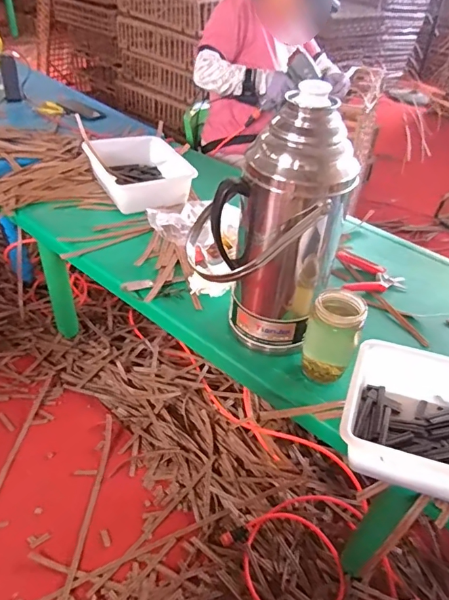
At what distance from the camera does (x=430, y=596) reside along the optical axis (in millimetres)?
936

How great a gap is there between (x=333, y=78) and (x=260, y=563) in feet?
4.88

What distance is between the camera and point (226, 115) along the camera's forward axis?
1.64 m

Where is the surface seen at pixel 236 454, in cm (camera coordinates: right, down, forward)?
(3.1, 40.6, 114.7)

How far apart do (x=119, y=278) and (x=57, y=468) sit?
536mm

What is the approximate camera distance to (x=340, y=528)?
1.06m

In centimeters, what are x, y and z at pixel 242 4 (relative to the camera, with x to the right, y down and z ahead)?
(6.0, -92.7, 152.8)

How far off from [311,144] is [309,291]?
0.703 feet

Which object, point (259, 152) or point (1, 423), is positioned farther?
point (1, 423)

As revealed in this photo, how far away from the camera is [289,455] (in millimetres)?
1159

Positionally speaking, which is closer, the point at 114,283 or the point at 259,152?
the point at 259,152

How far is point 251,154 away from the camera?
2.032 ft

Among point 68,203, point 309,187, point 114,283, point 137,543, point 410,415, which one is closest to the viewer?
point 309,187

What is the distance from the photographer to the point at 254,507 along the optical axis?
1029 millimetres

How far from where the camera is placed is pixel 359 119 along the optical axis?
4.892 feet

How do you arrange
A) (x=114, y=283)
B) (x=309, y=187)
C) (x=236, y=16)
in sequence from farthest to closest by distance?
(x=236, y=16) > (x=114, y=283) > (x=309, y=187)

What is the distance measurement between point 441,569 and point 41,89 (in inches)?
75.44

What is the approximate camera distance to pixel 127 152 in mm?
1263

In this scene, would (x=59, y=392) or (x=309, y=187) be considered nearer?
(x=309, y=187)

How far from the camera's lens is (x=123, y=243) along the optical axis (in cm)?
99.5

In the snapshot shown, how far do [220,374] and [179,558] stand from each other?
545mm

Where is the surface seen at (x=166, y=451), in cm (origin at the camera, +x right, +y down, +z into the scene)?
(-15.0, 39.6, 114.0)

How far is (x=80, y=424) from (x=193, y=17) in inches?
83.46
